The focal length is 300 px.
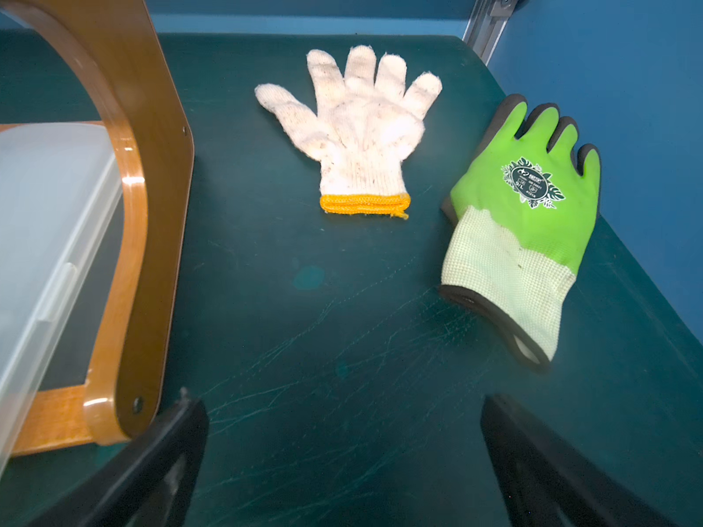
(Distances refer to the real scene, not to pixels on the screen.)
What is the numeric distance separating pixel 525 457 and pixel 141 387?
0.471 feet

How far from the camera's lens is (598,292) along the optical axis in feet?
0.709

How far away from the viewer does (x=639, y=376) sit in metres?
0.187

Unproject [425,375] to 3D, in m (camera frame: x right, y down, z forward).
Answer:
(0.041, 0.058, 0.167)

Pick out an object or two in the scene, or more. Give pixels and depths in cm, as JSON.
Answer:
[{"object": "white glove", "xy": [355, 132], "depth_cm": 25.6}, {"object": "green glove", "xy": [519, 219], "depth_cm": 21.2}]

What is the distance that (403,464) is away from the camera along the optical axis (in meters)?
0.144

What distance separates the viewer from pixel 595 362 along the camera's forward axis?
0.188 metres

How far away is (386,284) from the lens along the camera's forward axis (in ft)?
0.633

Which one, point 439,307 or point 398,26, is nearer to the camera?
point 439,307

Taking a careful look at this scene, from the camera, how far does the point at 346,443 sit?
0.145 metres

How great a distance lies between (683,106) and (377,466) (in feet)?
0.997

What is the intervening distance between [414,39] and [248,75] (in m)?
0.235

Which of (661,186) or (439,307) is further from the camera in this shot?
(661,186)

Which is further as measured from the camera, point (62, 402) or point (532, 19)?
point (532, 19)

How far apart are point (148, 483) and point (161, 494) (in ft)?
0.045

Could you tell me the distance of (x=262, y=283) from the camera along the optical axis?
7.14 inches

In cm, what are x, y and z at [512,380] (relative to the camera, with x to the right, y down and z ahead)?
(9.0, 6.1, 17.3)

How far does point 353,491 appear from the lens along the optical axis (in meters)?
0.136
